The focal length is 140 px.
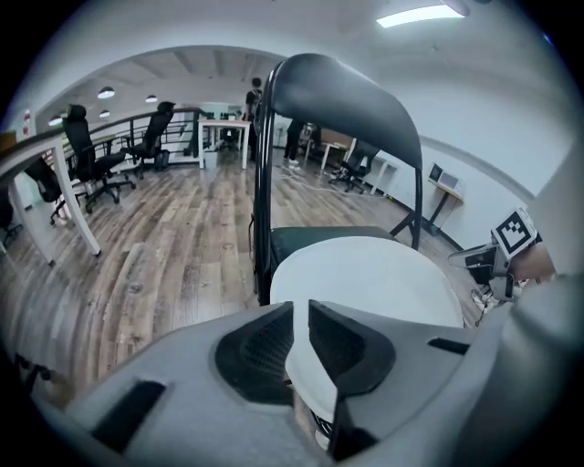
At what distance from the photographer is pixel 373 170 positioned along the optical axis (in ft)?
9.327

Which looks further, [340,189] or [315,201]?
[340,189]

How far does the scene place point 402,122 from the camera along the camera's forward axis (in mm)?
215

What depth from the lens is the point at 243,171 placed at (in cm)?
194.1

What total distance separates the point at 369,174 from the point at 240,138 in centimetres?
370.8

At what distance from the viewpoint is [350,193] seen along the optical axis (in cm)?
211.8

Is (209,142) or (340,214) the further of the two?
(209,142)

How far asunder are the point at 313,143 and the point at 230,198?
3.476m

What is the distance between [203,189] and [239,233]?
84.8 centimetres

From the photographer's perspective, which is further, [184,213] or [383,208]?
[383,208]

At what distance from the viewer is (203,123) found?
140.8 cm

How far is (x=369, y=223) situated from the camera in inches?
54.77

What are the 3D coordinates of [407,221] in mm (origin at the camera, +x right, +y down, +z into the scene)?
(342, -40, 360)

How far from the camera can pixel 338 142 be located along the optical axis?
3606mm

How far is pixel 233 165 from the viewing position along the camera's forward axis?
213.5 cm

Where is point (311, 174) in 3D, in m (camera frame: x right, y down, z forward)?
(0.296, -1.179, 2.598)

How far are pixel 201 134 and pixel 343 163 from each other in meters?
2.228

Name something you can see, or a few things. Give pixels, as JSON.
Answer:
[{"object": "cushion", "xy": [366, 274]}, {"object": "curved black backrest", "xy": [346, 90]}]
